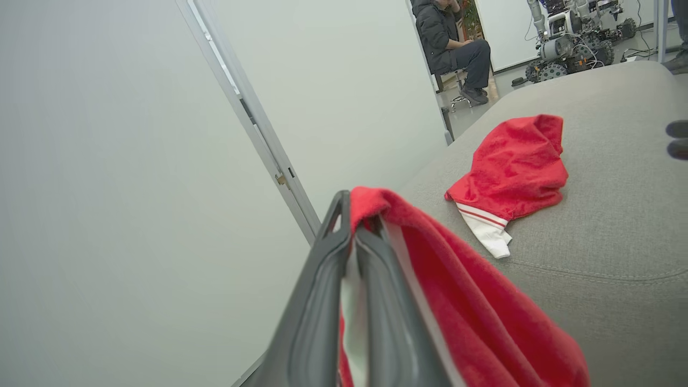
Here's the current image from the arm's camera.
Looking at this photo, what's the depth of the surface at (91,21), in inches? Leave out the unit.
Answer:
21.3
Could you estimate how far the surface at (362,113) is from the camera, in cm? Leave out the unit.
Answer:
106.0
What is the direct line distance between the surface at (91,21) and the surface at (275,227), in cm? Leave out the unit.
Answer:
64.9
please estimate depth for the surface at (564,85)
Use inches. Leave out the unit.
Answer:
34.0
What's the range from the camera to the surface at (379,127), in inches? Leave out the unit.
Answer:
44.3
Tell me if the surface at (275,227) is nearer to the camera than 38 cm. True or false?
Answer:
false
